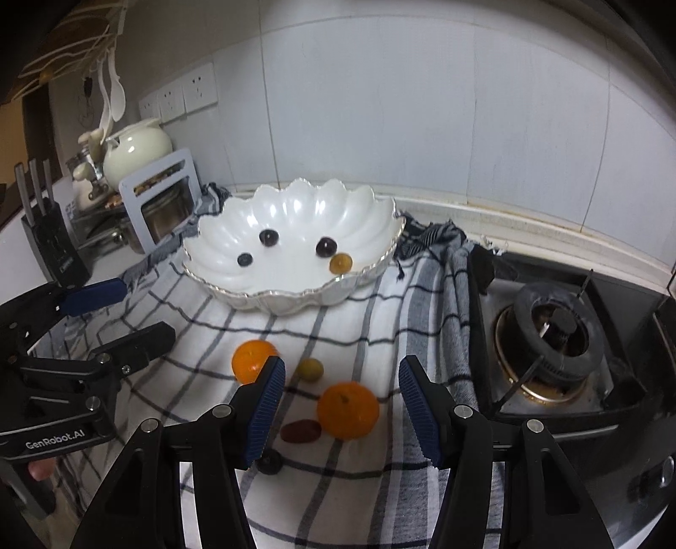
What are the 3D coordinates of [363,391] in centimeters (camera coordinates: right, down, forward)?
(1.6, 7.4, 18.0)

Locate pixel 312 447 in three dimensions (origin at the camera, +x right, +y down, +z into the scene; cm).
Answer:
(-2.4, 12.4, 17.8)

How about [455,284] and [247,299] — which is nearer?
[247,299]

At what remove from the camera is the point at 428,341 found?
9.42 inches

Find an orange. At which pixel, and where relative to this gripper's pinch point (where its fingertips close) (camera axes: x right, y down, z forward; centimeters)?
[348,409], offset (0.3, 4.7, 4.0)

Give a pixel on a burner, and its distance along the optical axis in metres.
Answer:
(549, 333), 0.189 metres

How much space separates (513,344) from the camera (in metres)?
0.20

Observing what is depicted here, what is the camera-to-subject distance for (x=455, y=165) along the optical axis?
35.2cm

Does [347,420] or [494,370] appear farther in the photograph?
[494,370]

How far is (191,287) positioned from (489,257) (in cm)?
38.7

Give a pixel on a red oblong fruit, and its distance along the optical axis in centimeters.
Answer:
[301,430], 17.8 centimeters

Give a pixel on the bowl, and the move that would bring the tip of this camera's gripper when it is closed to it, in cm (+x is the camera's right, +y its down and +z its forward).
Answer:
(359, 202), offset (2.7, -17.3, 26.0)

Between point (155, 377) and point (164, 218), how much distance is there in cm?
33.9

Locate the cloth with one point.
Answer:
(338, 498)

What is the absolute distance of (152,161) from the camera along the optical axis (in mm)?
346

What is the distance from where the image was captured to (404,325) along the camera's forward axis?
246 millimetres

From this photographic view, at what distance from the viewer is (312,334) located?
0.867ft

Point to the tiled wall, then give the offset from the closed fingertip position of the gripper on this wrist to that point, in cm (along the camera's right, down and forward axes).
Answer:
[422, 105], offset (11.9, -31.1, 17.3)

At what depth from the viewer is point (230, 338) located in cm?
26.4

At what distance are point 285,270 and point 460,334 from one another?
0.748ft

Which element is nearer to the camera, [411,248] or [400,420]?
[400,420]

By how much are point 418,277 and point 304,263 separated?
149 millimetres

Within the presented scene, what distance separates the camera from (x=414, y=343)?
0.23 metres
